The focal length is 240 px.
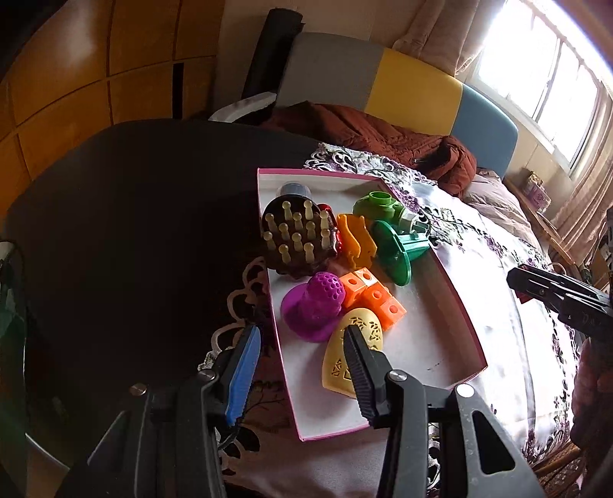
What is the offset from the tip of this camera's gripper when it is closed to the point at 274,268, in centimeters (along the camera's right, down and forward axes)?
(-2.0, -3.4, 4.8)

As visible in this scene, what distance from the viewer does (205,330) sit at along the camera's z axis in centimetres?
17.6

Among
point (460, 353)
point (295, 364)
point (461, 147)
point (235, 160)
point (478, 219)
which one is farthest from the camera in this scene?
point (461, 147)

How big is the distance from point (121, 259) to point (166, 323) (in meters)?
0.101

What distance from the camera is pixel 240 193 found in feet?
0.966

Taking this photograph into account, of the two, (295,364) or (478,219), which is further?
(478,219)

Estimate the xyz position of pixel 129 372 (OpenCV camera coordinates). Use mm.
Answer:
(-137, 84, 138)

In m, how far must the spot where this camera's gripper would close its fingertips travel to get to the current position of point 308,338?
0.059

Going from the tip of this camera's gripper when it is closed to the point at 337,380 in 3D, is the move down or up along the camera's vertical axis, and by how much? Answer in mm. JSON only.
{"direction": "down", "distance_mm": 41}

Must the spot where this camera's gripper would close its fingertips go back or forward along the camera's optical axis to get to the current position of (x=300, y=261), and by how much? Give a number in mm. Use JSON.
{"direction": "forward", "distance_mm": 43}

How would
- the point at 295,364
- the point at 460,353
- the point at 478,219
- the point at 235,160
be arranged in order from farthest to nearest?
the point at 478,219, the point at 235,160, the point at 460,353, the point at 295,364

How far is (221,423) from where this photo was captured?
6.2 centimetres

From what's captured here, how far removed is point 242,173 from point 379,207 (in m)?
0.206

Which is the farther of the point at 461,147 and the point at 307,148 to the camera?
the point at 461,147

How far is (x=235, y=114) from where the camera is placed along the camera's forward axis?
59.1 centimetres

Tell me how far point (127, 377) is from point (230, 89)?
1474 millimetres

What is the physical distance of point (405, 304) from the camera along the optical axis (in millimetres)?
224

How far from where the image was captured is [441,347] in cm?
19.8

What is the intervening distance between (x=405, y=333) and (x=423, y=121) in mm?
944

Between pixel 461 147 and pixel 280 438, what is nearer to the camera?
pixel 280 438

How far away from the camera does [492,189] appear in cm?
60.4

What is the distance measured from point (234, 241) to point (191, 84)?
3.767ft

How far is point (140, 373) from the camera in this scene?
0.140 metres

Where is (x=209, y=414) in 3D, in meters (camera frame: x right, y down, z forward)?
(-0.030, 0.047, 0.062)

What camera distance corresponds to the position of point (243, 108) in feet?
2.035

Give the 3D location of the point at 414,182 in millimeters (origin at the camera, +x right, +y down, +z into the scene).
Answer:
(238, -179, 432)

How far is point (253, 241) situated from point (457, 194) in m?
0.691
